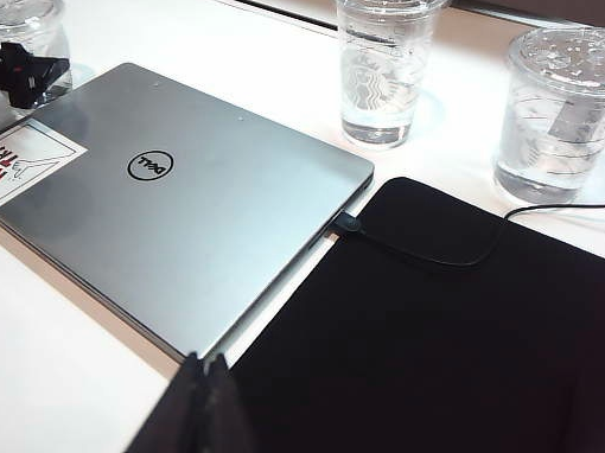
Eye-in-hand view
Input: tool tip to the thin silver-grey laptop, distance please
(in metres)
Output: 0.348 metres from the fingertips.
